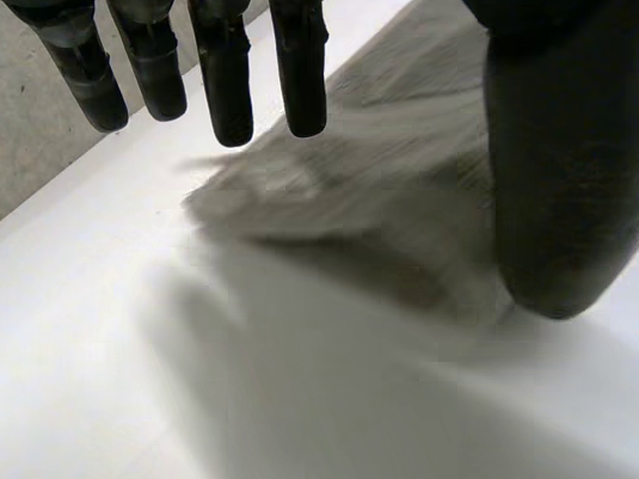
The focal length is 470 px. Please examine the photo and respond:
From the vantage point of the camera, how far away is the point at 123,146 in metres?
0.499

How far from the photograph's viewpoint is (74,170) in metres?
0.548

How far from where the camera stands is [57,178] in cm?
56.8

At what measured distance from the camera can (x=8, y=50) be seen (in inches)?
21.06

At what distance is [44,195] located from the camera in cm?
52.6

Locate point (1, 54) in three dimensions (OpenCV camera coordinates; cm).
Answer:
(-36.7, -21.4, 53.2)

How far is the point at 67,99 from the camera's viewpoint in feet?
1.908

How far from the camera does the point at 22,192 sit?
0.572 m

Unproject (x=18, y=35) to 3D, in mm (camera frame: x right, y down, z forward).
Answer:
(-351, -238, 537)

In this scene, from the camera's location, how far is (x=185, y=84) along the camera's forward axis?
1.932 feet

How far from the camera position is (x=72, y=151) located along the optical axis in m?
0.596

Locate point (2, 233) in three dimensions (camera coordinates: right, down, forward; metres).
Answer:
(-0.331, -0.006, 0.477)
